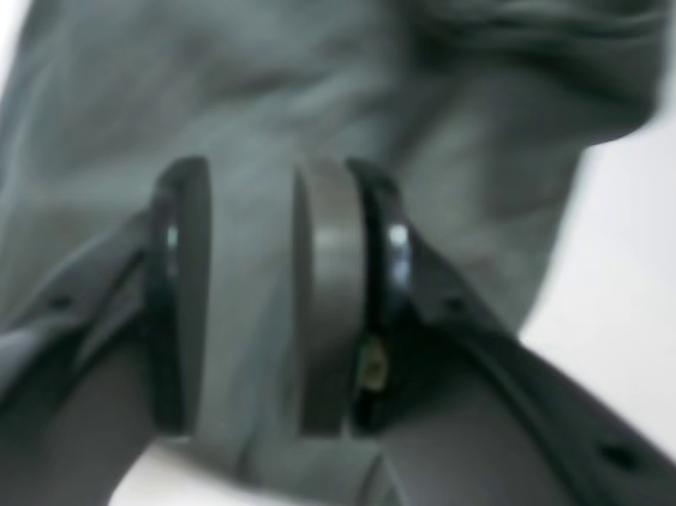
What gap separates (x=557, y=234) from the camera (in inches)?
8.92

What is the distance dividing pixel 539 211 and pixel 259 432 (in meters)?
0.119

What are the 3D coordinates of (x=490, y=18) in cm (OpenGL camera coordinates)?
(4.9, 7.7, -21.8)

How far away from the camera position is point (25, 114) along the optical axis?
20.0cm

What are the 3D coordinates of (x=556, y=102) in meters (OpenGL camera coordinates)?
(0.072, 0.050, -0.225)

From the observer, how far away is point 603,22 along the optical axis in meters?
0.220

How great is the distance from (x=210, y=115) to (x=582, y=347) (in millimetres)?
146

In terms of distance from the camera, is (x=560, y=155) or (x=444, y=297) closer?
(x=444, y=297)

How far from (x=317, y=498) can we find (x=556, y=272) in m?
0.109

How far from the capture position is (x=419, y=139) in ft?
0.735

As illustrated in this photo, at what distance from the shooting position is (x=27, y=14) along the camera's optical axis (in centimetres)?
19.9

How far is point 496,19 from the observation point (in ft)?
0.714

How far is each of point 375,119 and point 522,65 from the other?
52 mm

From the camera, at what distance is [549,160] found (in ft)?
0.740

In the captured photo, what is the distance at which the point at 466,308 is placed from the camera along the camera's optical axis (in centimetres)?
8.7

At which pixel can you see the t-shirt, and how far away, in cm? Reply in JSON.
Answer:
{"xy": [327, 18], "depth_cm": 21.8}

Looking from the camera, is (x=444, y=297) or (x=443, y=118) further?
(x=443, y=118)

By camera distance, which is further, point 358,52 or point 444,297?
point 358,52
